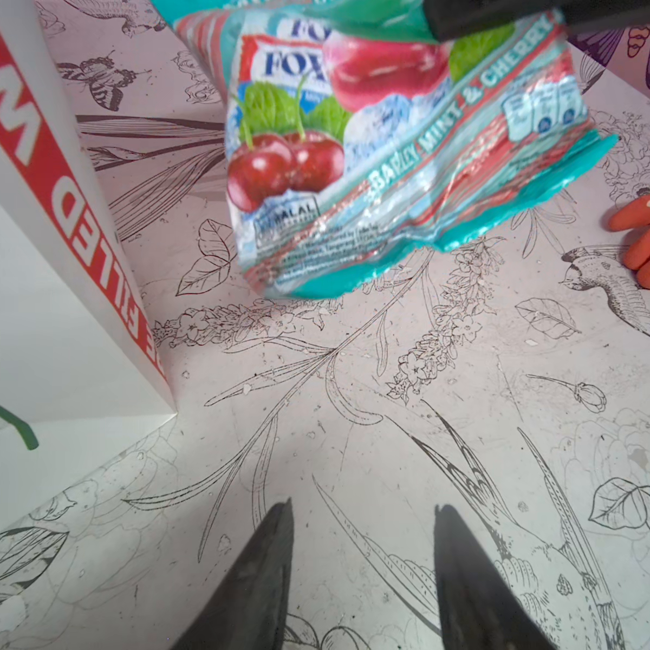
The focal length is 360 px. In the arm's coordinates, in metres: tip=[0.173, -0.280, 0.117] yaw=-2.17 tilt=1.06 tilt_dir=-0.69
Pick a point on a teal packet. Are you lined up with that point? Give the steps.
Teal packet: at (391, 145)
Where the gripper would land if lowered vertically: (331, 547)
Error right in the image ≈ 0.000 m
Error up in the image ≈ 0.085 m
Image right, in the arm's axes = (cos(yaw), sin(yaw)) = (cos(-2.17), sin(-2.17)) = (-0.564, -0.826)
Image up, in the arm's axes = (-sin(yaw), cos(yaw)) = (0.826, -0.564)
Move = error right × image right + error up × image up = 0.000 × (-0.564, -0.826) + 0.085 × (0.826, -0.564) = (0.070, -0.048) m
Goal = tip + move = (0.173, -0.280) + (0.070, -0.048) = (0.243, -0.328) m
Distance to move = √(0.070² + (-0.048)²) = 0.085 m
Lined up (within 0.02 m)? 0.085 ≥ 0.02, so no
